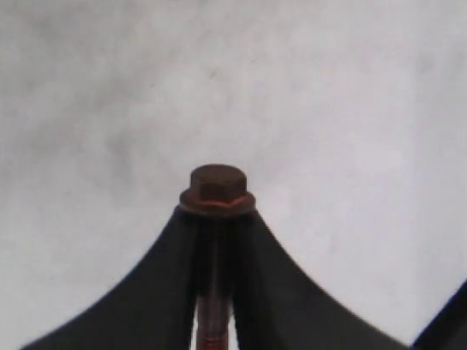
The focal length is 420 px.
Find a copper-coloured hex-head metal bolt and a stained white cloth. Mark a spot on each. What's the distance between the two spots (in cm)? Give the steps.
Copper-coloured hex-head metal bolt: pixel (218, 193), depth ≈ 10.5 cm
Stained white cloth: pixel (108, 66), depth ≈ 17.1 cm
Offset in the image plane ≈ 6.0 cm
Depth offset = 17.1 - 10.5 = 6.6 cm
Straight-line distance = sqrt(offset in the image plane^2 + depth offset^2) = sqrt(6.0^2 + 6.6^2) = 8.9 cm
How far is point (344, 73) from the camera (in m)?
0.222
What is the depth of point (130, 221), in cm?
18.1
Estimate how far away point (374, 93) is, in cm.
23.1
